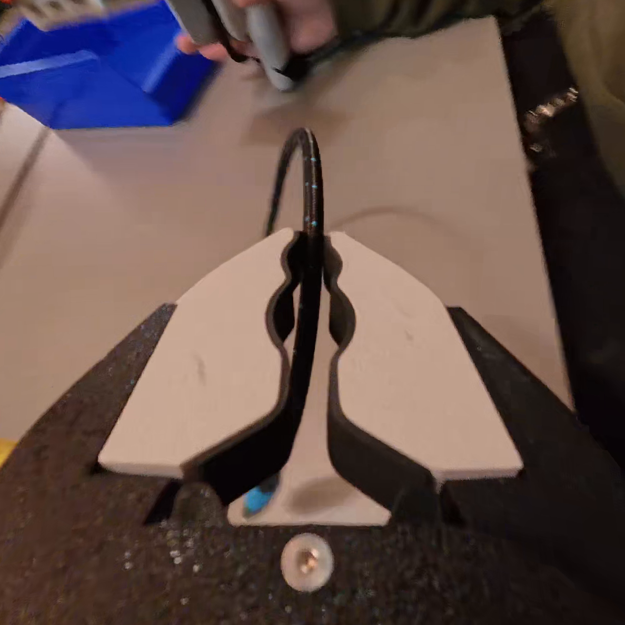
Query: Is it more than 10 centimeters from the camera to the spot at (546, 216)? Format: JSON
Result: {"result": true}
